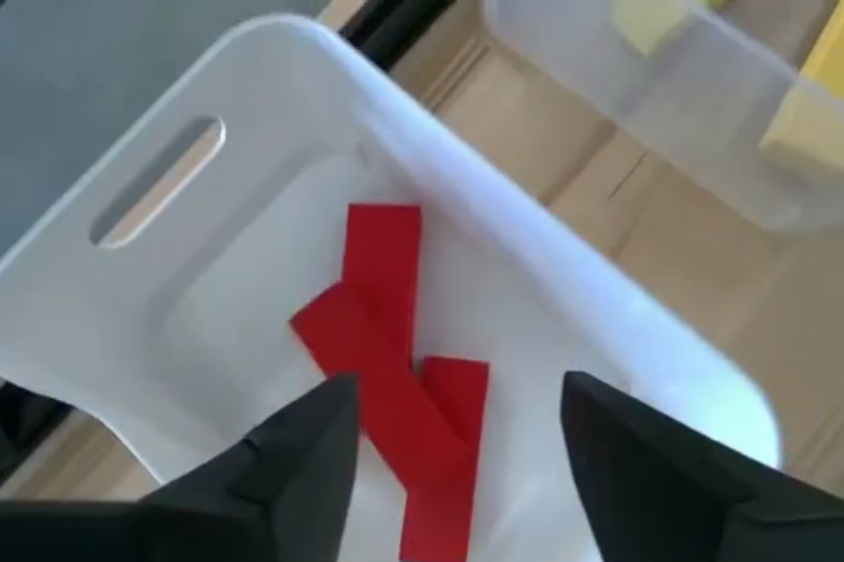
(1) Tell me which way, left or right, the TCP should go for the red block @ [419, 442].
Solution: Left.
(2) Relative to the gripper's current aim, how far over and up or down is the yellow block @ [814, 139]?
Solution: Right by 10.8 cm, then up by 4.7 cm.
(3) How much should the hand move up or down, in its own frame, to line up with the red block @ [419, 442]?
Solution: Down by 5.5 cm.
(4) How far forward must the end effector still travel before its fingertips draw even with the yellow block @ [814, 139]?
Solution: Approx. 7.2 cm.
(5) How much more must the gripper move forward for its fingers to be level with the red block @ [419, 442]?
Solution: Approx. 6.6 cm.
